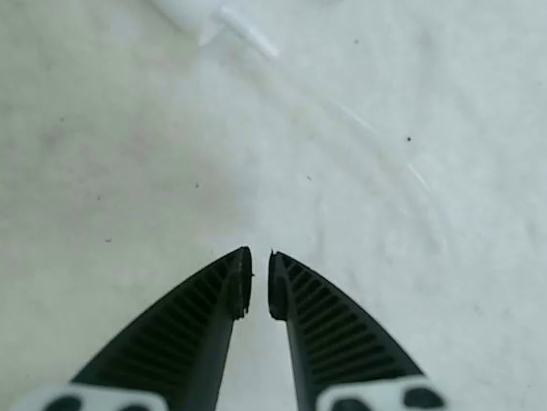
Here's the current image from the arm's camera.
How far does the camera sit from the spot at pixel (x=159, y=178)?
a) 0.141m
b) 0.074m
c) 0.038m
a
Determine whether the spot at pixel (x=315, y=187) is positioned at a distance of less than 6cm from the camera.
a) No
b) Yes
a
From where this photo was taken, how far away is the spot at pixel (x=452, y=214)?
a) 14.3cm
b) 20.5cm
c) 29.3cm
a
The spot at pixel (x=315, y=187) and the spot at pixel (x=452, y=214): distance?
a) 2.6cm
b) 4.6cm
b
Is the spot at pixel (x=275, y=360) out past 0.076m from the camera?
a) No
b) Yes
b
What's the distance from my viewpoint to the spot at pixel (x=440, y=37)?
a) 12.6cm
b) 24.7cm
a
